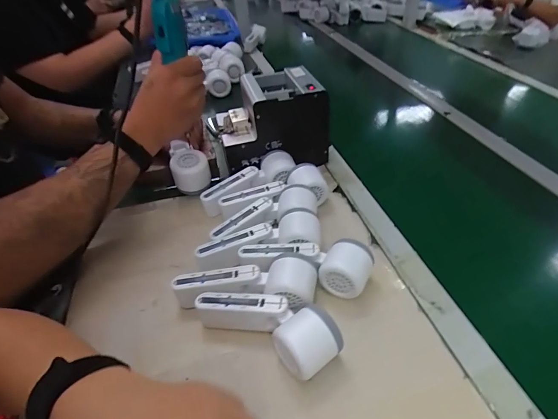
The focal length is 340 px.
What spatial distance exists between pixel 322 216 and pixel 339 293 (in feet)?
0.53

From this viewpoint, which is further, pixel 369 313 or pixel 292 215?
pixel 292 215

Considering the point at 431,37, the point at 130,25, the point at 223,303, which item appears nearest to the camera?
the point at 223,303

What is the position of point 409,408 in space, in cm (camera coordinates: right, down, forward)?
(12.5, 19.1, 31.6)

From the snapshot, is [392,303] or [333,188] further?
[333,188]

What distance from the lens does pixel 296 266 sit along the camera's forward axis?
40.6 centimetres

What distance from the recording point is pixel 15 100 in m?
0.63

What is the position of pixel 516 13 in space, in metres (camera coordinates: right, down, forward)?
(0.896, -0.737, 1.200)

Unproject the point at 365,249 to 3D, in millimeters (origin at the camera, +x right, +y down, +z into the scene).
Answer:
(109, 51, 417)

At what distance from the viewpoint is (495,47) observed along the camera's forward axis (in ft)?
4.38

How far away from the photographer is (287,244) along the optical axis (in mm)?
440

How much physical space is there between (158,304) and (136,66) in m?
0.66

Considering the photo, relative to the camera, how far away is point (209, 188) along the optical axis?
53.8cm

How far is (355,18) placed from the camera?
131.7 centimetres

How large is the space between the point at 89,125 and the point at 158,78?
0.27 m

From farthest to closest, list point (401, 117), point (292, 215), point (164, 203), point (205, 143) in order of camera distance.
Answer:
1. point (401, 117)
2. point (205, 143)
3. point (164, 203)
4. point (292, 215)

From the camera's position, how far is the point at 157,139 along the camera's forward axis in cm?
52.0

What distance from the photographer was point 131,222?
542 millimetres

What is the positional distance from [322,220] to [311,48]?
4.238 feet

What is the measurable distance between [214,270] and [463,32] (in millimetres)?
1258

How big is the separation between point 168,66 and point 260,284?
0.30 m

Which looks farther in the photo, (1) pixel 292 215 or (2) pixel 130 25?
(2) pixel 130 25

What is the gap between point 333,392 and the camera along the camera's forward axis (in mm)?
339
